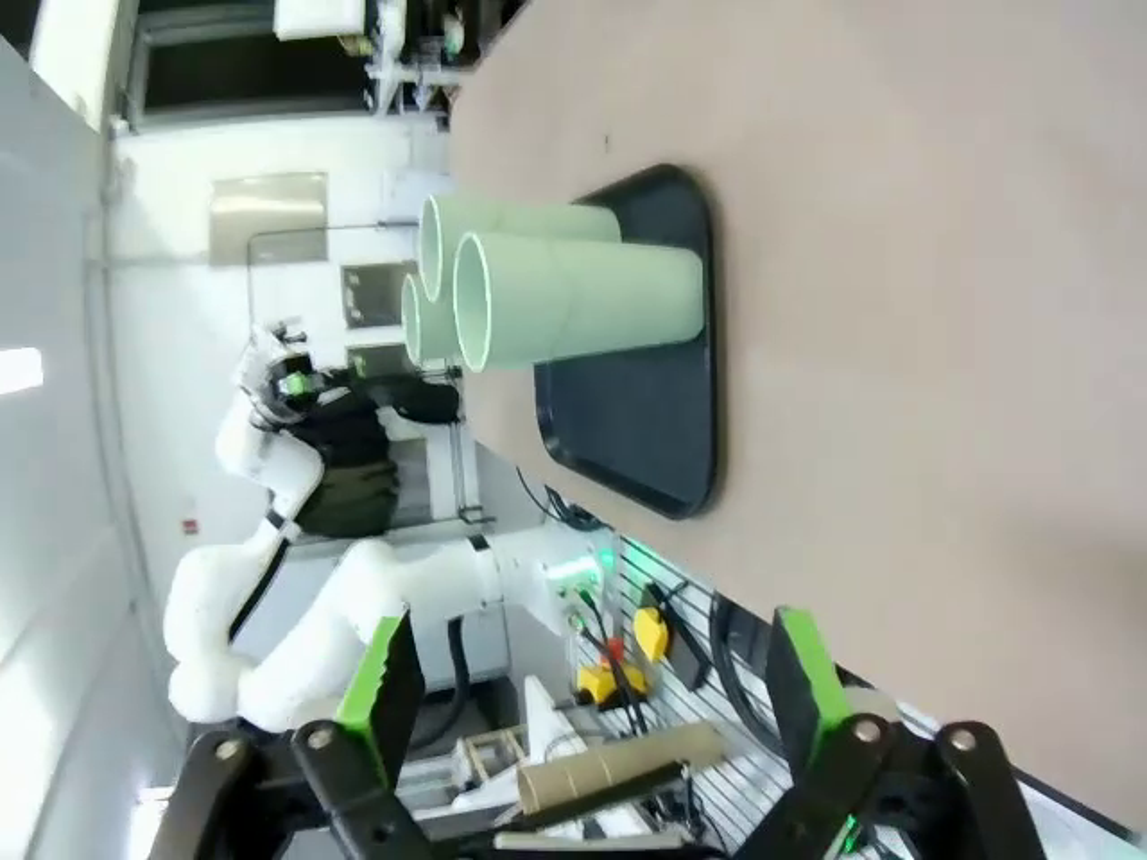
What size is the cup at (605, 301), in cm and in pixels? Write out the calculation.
Real size ≈ 16.9 cm
Edge pixels: (454, 301), (703, 301)
Size in the image = 703 - 454 = 249 px
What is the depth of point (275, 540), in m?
1.000
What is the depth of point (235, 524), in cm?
400.2
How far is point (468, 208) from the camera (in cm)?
47.3
